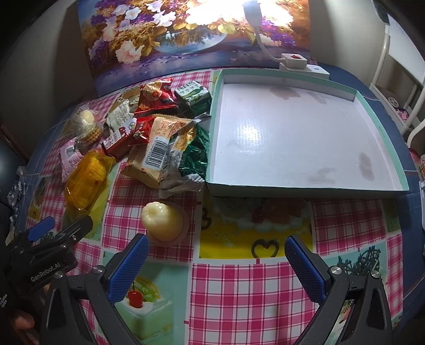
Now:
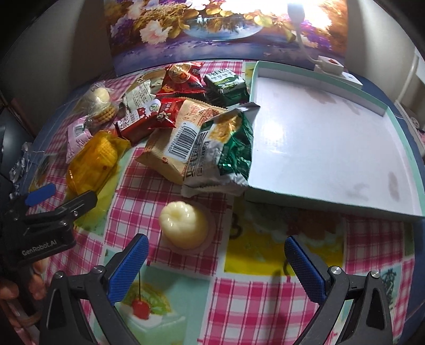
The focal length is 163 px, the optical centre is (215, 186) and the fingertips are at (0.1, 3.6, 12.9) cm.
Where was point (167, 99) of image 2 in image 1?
[141, 118]
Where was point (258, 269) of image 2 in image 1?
[228, 254]
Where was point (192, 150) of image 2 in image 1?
[164, 159]
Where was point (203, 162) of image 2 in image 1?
[170, 168]
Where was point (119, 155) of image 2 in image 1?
[107, 170]
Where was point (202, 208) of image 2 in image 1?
[177, 206]
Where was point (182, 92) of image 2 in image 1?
[156, 109]
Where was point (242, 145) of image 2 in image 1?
[198, 150]
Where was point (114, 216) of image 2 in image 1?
[108, 223]
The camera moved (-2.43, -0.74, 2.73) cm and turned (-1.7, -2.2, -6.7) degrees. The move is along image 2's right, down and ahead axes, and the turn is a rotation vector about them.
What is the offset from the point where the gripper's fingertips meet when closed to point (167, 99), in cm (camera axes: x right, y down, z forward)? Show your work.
Match in image 1: (141, 118)
Lens distortion: too large to triangulate
Estimated depth: about 14.7 cm
Right of the camera: about -5.0 cm
Down from the camera: about -9.1 cm
From the fingertips = (right, down, depth) - fingertips = (-5.0, -9.1, 14.7) - (0.1, 3.6, 12.9) = (-5.1, -12.7, 1.8) cm
Between the fingers? no
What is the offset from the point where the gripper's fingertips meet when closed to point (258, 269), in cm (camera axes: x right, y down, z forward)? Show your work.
Match in image 1: (228, 254)
Lens distortion: too large to triangulate
Estimated depth: about 11.8 cm
Right of the camera: about 3.5 cm
Down from the camera: about 6.8 cm
From the fingertips = (right, down, depth) - fingertips = (3.5, 6.8, 11.8) - (0.1, 3.6, 12.9) = (3.4, 3.2, -1.1) cm
Between the fingers? no
